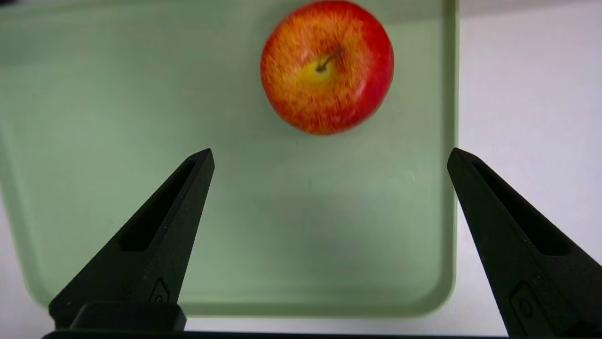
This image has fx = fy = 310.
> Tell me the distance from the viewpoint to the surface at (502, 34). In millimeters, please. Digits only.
209
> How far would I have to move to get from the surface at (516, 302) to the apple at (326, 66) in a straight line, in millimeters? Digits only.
132
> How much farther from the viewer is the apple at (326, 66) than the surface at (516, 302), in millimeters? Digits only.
87
